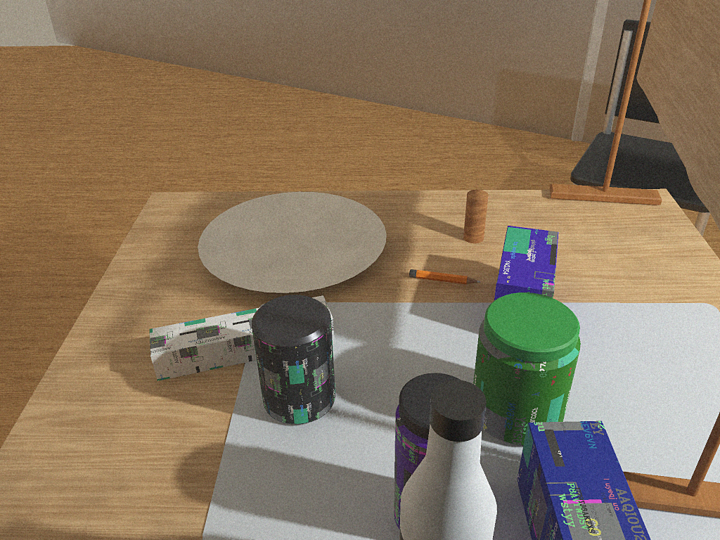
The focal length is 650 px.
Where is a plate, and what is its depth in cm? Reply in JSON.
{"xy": [292, 242], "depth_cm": 90.7}
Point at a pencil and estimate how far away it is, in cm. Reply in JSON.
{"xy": [441, 277], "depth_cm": 82.8}
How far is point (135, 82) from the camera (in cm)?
427.4
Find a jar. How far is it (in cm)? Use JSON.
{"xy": [525, 363], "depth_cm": 55.6}
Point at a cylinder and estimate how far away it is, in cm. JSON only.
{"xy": [475, 216], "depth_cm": 88.0}
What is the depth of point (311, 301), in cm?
62.4
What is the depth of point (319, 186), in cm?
303.7
